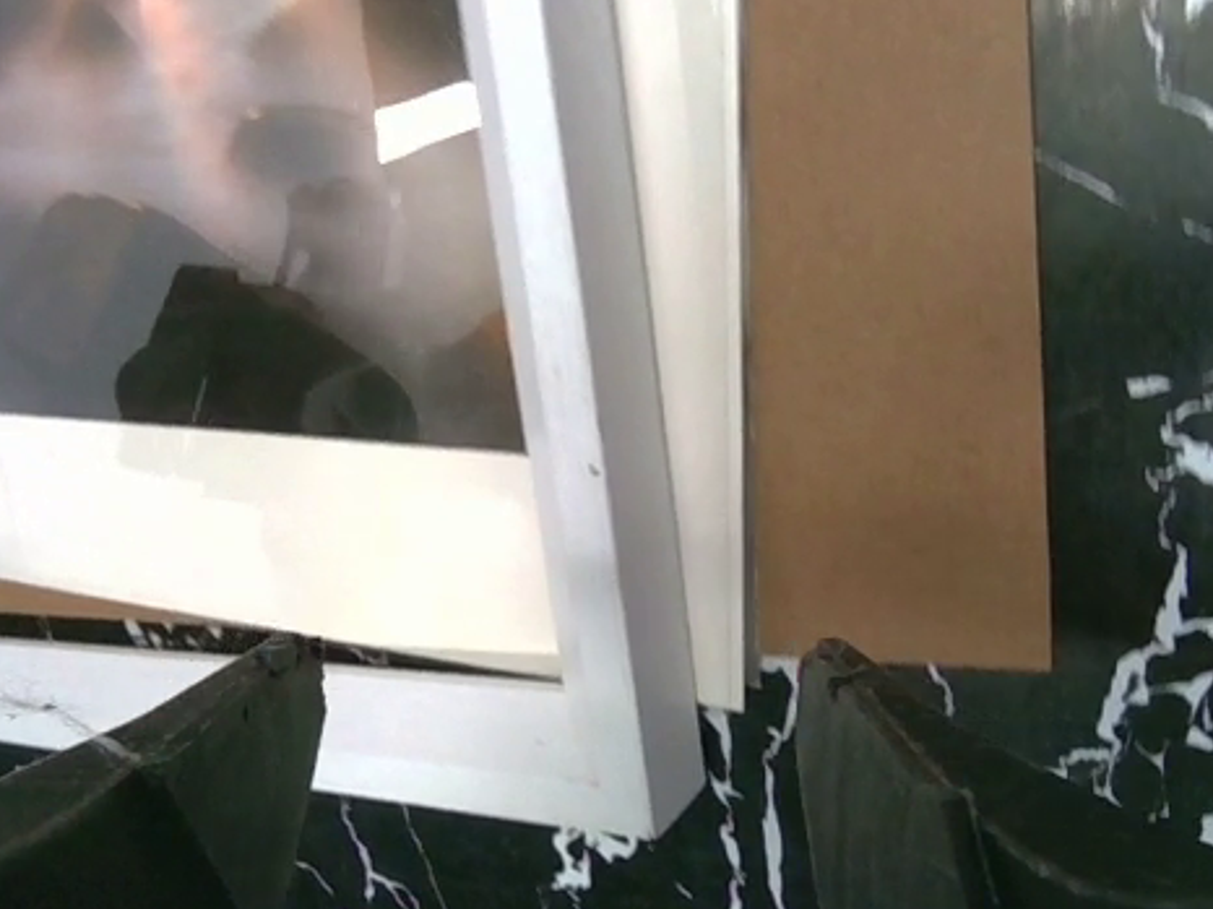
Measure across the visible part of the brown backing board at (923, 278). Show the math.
Physical size ≈ 4.8 cm
Edges: (750, 284), (1034, 275)
Size in pixels = sqrt((1034 - 750)^2 + (284 - 275)^2) = 284 px
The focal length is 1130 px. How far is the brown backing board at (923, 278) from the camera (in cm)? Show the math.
Distance = focal length * physical size / size in pixels = 1130 * 4.8 / 284 = 19.1 cm
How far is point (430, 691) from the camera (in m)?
0.249
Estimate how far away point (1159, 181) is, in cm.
17.3
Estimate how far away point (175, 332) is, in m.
0.272
